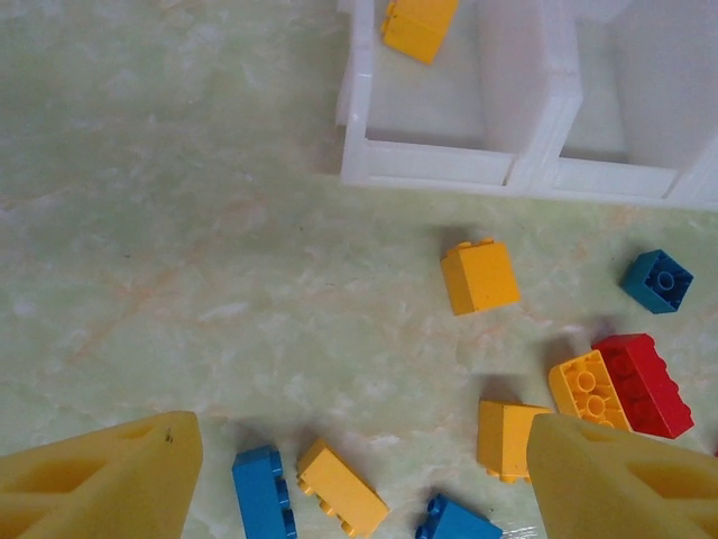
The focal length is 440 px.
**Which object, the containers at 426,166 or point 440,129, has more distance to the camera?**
Point 440,129.

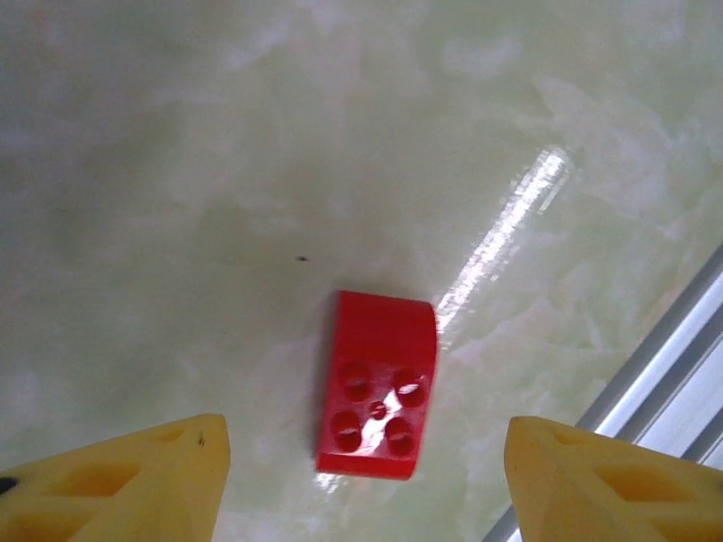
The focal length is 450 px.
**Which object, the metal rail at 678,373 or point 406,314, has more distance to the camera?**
The metal rail at 678,373.

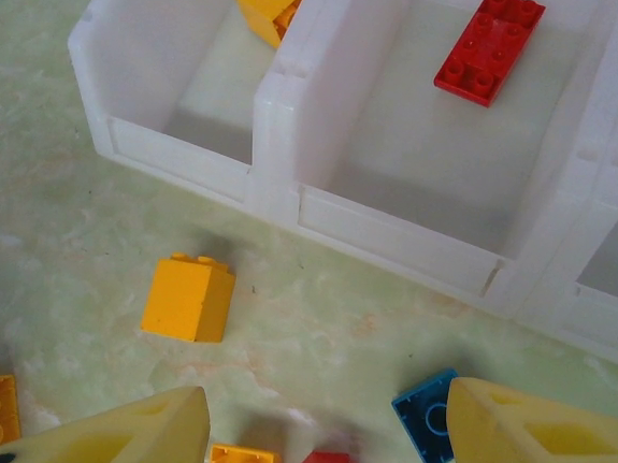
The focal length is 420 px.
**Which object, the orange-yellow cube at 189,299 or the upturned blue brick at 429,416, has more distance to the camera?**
The orange-yellow cube.

